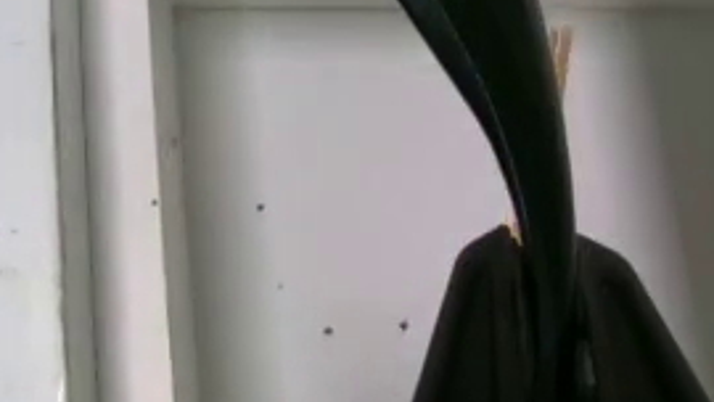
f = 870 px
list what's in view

black gripper, curved black object, thin tan pieces, pale panel with dark specks

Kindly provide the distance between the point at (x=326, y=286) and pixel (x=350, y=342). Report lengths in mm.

Approximately 27mm

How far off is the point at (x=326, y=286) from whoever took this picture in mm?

Approximately 381mm

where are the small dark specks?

Most are on the pale panel, to the left of the black gripper, with one on the raised frame at its left.

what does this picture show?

A wrist-cam style view of a black gripper with a curved glossy black object in front of it, against a pale framed panel dotted with a few dark specks.

